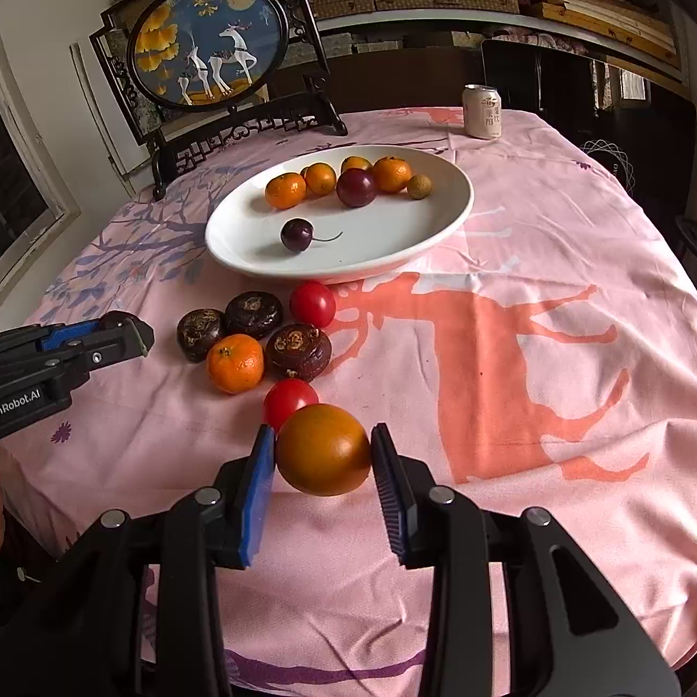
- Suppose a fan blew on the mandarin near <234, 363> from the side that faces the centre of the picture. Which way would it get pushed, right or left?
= left
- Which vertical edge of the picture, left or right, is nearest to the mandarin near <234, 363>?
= left
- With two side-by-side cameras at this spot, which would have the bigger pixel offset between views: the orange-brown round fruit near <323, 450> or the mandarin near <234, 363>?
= the orange-brown round fruit
